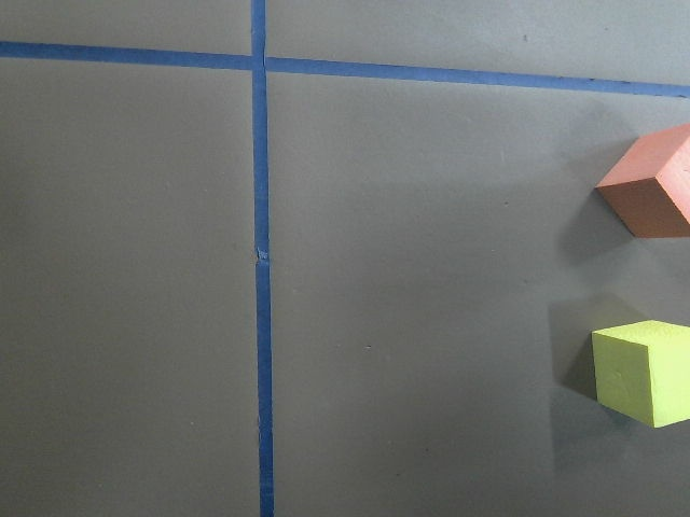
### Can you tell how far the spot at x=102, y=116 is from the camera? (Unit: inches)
13 in

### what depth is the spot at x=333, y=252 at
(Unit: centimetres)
36 cm

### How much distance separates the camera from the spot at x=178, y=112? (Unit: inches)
13 in

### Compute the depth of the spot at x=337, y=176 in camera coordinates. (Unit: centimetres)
36 cm

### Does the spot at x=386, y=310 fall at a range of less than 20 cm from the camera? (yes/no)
no

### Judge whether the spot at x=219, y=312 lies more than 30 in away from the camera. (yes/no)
no

